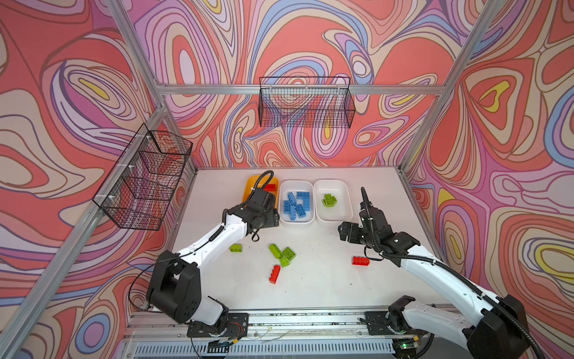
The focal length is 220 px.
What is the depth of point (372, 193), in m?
1.139
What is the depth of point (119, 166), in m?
0.713
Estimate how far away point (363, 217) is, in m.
0.644
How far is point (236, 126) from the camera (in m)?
1.093
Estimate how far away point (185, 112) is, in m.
1.023
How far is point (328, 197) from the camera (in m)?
1.053
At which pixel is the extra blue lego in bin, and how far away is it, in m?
(307, 201), 1.078 m
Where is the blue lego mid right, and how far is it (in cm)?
(300, 195), 108.8 cm
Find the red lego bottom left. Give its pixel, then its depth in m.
(275, 272), 0.845 m
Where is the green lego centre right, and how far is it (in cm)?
(330, 203), 103.8 cm
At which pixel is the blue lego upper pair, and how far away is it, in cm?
(292, 201), 106.4 cm
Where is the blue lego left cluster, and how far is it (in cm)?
(286, 204), 105.1 cm
